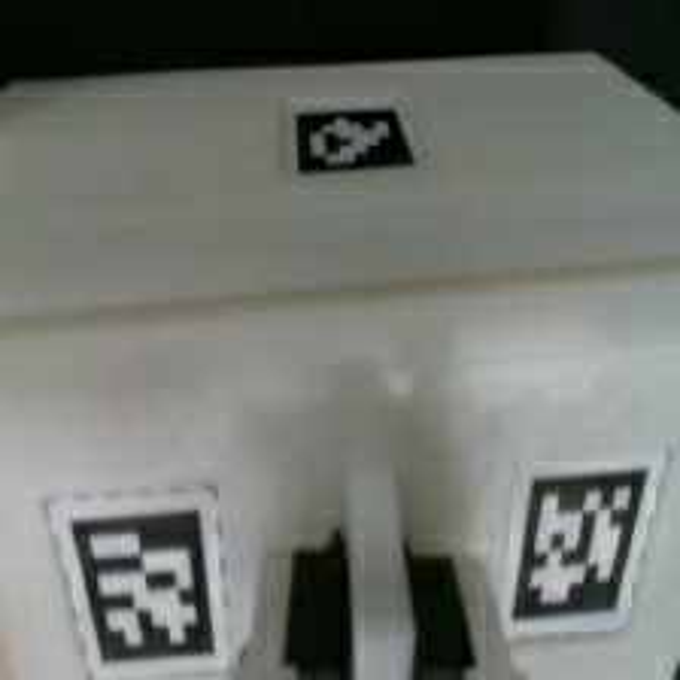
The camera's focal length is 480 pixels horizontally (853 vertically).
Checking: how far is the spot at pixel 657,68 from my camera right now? That's 5.4 in.
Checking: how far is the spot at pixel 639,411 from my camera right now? That's 3.3 in.
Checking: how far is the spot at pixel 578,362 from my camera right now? That's 3.1 in.
